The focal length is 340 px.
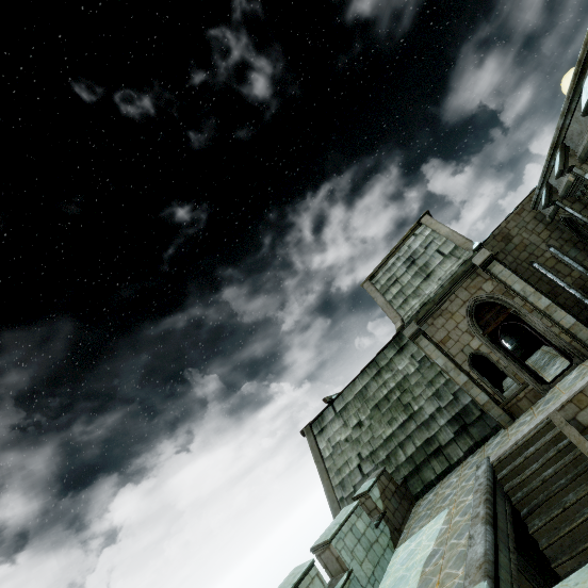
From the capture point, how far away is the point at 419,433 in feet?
46.9

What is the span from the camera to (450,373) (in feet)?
40.9

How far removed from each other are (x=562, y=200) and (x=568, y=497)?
10.3 metres

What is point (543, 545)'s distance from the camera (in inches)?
301

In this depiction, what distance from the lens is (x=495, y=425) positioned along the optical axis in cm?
1212

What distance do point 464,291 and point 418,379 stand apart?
4.97 metres

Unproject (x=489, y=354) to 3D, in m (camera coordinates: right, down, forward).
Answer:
(7.19, 2.18, 11.98)

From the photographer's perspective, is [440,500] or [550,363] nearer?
[440,500]

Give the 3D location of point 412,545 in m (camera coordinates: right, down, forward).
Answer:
(3.39, 7.00, 9.43)

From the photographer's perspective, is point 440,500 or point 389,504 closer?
point 440,500

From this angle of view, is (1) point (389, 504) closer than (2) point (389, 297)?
Yes

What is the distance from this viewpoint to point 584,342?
10.5 meters

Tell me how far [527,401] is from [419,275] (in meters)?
6.06

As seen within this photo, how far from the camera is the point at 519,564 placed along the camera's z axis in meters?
6.53

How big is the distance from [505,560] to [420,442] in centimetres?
796

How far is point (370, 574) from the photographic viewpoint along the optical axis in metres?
9.08

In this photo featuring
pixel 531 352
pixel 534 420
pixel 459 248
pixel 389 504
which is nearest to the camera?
pixel 534 420

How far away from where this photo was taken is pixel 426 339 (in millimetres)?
13023

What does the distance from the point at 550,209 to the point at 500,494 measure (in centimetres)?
1212

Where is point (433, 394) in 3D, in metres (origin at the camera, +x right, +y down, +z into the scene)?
(6.15, 4.36, 14.52)

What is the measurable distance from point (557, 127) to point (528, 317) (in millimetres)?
6085

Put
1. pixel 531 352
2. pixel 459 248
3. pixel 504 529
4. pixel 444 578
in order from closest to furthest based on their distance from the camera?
1. pixel 444 578
2. pixel 504 529
3. pixel 459 248
4. pixel 531 352

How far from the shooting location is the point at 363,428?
16582mm
